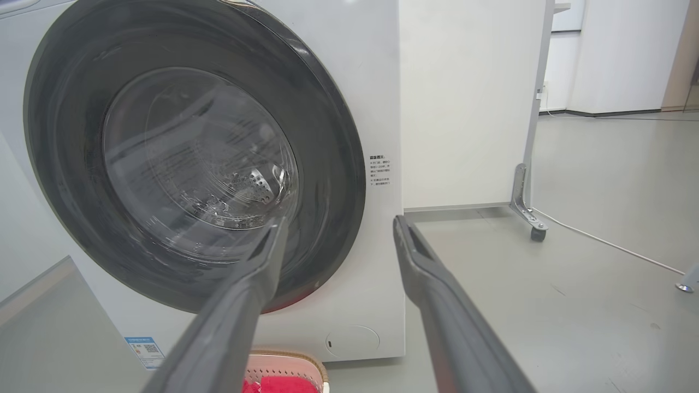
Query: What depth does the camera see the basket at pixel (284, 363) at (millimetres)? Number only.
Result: 497
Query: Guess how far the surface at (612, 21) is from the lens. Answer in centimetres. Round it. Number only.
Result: 215
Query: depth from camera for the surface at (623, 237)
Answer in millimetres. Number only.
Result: 901
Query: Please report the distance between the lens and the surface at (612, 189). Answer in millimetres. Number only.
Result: 1232
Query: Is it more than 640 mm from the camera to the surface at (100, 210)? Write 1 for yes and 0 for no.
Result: 0
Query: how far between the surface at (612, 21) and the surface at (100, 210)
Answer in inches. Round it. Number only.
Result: 143
